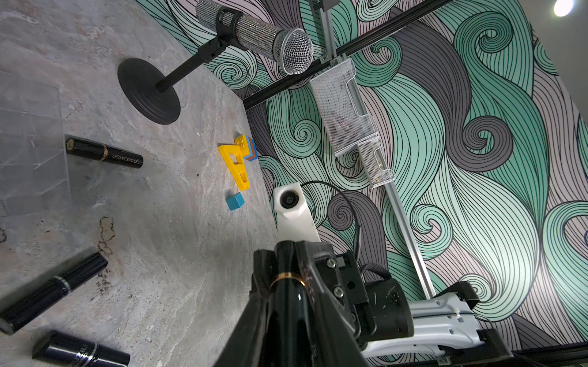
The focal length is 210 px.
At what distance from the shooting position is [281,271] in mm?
104

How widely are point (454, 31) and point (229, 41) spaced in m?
0.727

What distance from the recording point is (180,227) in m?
0.357

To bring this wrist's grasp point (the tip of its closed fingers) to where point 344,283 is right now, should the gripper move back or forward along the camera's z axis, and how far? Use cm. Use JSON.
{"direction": "forward", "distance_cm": 8.4}

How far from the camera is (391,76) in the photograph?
70.0cm

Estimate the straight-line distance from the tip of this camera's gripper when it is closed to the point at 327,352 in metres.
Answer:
0.033

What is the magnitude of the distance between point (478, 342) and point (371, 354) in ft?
0.486

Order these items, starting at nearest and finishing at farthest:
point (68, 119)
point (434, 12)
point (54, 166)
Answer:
point (54, 166) < point (68, 119) < point (434, 12)

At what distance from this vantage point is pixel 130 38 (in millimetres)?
384

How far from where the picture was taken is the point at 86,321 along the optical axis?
0.689ft

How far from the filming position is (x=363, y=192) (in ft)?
2.384

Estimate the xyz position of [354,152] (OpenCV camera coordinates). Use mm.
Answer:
(233, -117, 745)

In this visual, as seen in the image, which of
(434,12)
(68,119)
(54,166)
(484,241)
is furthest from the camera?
(434,12)

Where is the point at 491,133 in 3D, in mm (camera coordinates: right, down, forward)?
(595, -149, 610)

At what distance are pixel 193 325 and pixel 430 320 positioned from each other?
0.354 meters

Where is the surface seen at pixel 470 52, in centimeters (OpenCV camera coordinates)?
(55.0, -38.6, 62.8)

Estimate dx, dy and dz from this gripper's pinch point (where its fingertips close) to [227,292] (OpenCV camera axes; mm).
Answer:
(-125, 146, 314)

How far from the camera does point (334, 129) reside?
69.6 centimetres

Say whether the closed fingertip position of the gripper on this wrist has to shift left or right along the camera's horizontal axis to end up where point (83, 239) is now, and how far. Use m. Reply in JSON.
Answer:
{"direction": "left", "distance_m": 0.230}

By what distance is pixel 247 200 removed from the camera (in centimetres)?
60.3

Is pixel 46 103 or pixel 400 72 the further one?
pixel 400 72

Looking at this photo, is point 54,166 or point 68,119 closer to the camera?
point 54,166

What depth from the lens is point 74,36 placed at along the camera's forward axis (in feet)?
0.952

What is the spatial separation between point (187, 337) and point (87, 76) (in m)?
0.379

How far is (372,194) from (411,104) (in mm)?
304

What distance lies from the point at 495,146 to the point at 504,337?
1.662 feet
